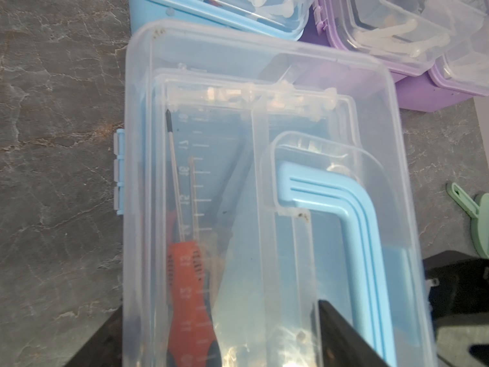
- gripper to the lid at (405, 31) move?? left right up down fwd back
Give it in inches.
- In the tool frame, the lid at (405, 31) is offset from the fingertips by 7.4in to the right, 4.9in up and 7.8in forward.
